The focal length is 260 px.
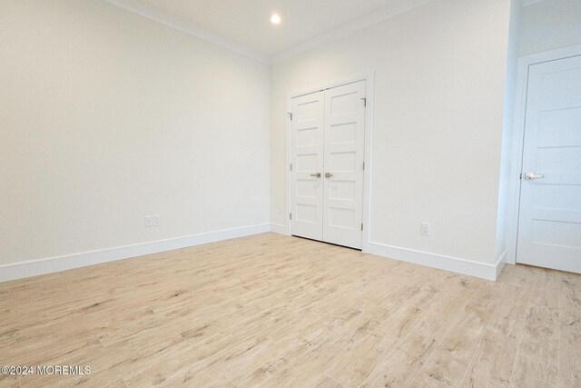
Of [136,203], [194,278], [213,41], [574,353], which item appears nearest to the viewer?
[574,353]

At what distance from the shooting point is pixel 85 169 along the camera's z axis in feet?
8.70

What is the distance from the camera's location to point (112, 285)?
223cm

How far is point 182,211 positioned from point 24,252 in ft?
4.82

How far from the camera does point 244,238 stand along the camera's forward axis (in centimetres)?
393

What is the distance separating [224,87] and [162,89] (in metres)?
0.88

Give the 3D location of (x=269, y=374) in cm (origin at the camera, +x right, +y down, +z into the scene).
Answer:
(-10, 87, 124)

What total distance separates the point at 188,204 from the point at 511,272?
3.77 metres

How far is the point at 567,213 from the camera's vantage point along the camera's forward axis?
2.59 m

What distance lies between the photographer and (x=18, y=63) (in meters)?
2.29

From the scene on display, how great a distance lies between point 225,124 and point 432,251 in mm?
3137

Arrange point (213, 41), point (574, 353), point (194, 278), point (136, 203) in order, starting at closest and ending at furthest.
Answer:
point (574, 353)
point (194, 278)
point (136, 203)
point (213, 41)

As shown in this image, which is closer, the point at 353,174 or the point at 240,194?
the point at 353,174

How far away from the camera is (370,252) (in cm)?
317

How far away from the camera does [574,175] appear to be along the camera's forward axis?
8.37 feet

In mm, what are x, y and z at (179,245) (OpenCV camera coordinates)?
(-1452, 676, 3359)

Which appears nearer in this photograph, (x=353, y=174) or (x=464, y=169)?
(x=464, y=169)

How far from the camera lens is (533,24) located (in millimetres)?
2670

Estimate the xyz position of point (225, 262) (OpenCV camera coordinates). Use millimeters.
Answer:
(-721, 756, 2857)

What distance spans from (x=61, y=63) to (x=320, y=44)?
2965mm

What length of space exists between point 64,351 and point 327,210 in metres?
2.92

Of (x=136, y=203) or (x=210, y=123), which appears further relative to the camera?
(x=210, y=123)

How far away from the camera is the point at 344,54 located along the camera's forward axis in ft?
10.9
